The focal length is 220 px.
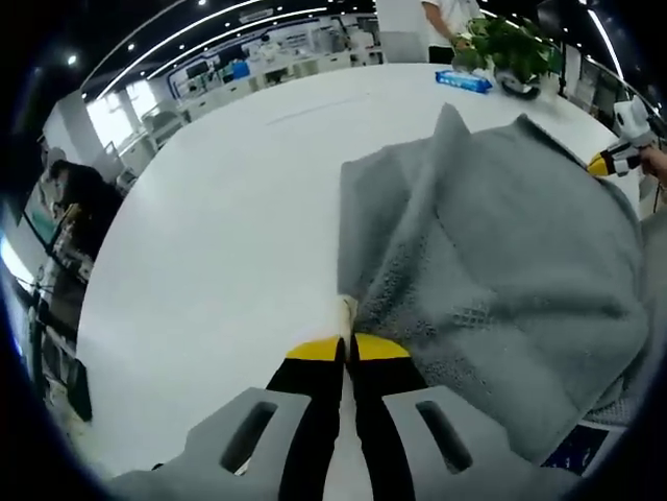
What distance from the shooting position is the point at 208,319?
0.14m

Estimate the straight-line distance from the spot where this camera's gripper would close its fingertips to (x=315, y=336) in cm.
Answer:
1.7

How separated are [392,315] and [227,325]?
118 millimetres

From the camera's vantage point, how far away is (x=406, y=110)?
33.6 centimetres

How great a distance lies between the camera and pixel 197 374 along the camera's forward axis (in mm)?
117

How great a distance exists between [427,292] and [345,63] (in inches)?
113.24

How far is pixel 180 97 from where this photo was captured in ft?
10.65

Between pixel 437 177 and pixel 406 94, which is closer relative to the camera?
pixel 437 177

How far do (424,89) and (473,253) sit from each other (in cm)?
50.9

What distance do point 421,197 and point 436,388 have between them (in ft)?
0.47

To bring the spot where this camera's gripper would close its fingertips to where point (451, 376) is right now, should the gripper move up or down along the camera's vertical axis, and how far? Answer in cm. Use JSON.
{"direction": "down", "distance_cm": 2.5}

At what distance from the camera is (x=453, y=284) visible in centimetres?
13.0

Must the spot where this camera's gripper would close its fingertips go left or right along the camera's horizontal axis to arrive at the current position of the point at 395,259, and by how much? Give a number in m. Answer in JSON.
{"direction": "right", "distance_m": 0.038}

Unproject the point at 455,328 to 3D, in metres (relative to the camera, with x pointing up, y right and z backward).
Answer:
(-0.051, 0.068, -0.112)

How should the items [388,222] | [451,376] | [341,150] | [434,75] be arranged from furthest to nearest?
[434,75] → [341,150] → [388,222] → [451,376]

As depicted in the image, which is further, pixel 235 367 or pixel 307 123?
pixel 307 123

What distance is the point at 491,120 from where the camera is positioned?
0.29 meters

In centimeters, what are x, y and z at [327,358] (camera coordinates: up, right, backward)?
(-5.0, -0.6, -8.6)

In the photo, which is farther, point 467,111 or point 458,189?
point 467,111

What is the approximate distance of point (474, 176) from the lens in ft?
0.58

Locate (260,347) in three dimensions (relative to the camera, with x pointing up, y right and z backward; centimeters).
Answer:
(-6.9, -5.4, -12.8)

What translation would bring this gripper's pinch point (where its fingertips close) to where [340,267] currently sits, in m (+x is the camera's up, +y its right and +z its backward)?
(0.033, 0.002, -0.028)

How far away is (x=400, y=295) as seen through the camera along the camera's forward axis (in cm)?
13.0

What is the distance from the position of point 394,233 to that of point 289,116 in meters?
0.38

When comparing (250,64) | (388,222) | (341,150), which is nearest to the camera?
(388,222)

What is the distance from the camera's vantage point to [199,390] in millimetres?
108

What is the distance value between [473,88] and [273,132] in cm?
55.5
